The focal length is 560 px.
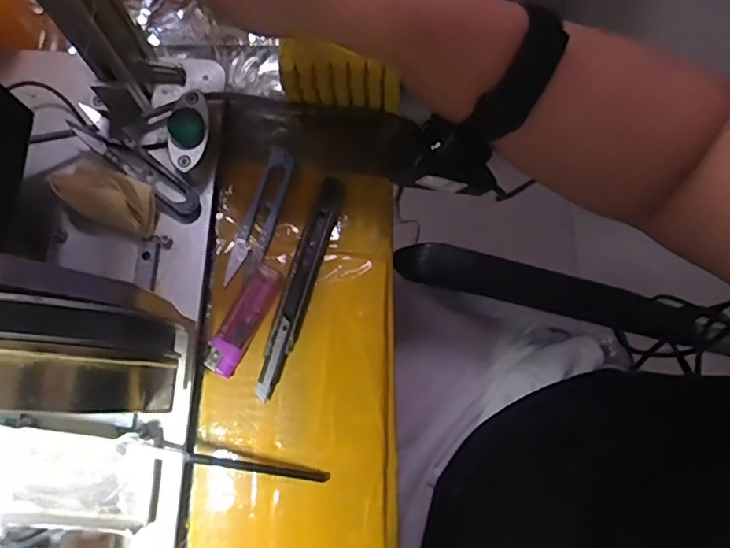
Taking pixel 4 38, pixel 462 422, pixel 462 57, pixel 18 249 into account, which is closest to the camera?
pixel 462 57

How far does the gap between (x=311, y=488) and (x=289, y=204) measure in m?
0.194

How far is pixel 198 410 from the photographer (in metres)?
0.364

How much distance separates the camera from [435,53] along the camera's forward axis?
29.2 centimetres

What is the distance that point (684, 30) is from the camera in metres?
1.617

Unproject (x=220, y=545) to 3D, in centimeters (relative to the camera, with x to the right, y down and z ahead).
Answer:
(-9.2, 17.2, 35.3)

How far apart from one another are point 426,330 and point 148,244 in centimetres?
27.8

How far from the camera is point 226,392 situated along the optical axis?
37.2cm

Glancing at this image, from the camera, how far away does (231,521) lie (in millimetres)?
356

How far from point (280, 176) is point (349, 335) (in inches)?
4.90

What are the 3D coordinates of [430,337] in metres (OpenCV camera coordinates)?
(0.062, 0.060, 0.539)

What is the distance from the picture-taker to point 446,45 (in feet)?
0.951

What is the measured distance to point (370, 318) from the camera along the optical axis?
0.388 metres

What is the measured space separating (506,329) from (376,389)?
256mm

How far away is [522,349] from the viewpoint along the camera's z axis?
0.557 metres

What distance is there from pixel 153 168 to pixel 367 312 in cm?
17.8

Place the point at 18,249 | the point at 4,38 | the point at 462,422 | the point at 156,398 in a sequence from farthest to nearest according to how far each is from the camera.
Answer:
the point at 462,422 > the point at 4,38 > the point at 18,249 > the point at 156,398

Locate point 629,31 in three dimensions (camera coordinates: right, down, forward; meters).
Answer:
(0.766, -0.705, 1.675)

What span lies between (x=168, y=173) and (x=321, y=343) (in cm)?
15.7

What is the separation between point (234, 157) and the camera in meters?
0.407

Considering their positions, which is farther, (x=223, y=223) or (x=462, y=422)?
(x=462, y=422)

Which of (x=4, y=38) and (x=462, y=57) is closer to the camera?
(x=462, y=57)

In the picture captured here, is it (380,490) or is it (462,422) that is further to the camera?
(462,422)
